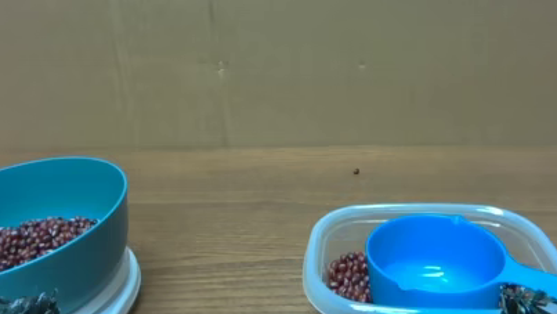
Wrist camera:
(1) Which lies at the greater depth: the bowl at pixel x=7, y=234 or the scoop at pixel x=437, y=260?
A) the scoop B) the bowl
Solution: B
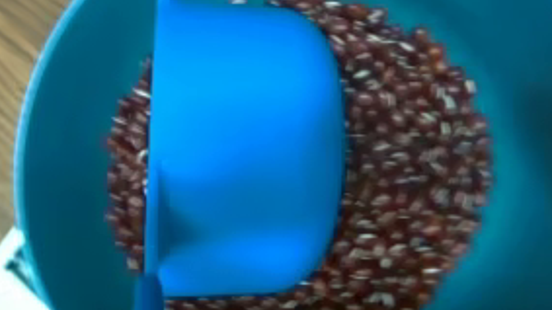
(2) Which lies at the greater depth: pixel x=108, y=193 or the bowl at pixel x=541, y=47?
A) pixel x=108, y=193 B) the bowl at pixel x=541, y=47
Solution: A
